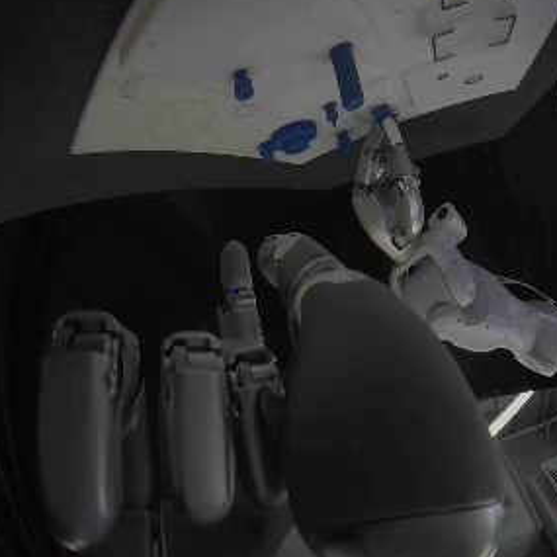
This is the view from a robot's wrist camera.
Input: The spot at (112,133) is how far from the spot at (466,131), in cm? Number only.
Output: 65.0
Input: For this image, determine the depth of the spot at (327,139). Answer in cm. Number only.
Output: 38.2
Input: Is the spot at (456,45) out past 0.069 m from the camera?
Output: yes
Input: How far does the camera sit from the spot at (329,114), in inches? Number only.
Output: 11.0
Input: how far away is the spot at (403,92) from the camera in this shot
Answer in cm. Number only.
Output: 26.2
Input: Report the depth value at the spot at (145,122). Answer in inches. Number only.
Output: 7.8
